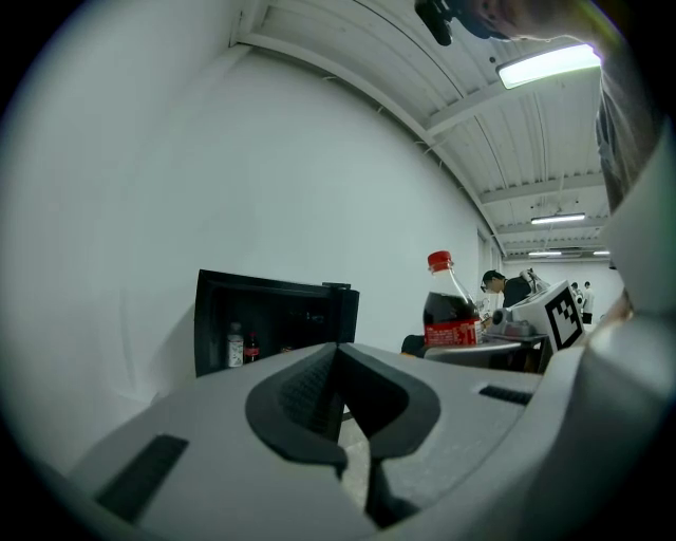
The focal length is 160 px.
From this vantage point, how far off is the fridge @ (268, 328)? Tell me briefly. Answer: Roughly 22.8 inches.
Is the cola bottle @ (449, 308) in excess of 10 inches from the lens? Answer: no
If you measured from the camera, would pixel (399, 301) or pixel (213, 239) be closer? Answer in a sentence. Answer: Pixel (213, 239) is closer to the camera.
